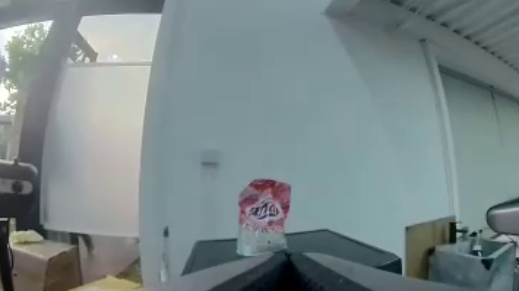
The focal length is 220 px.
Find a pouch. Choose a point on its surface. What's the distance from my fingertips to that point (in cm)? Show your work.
Where the fingertips would meet: at (301, 248), depth ≈ 11.0 cm
Pouch: at (263, 215), depth ≈ 77.2 cm
Ahead = object depth - fingertip depth = 77.2 - 11.0 = 66.2 cm
Right of the fingertips ≈ -8.8 cm
Down from the fingertips ≈ 19.4 cm
Straight-line distance = sqrt(ahead^2 + right^2 + down^2) = sqrt(66.2^2 + (-8.8)^2 + 19.4^2) = 69.5 cm
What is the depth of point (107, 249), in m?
1.255
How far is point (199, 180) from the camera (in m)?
1.191
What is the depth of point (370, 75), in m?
1.693
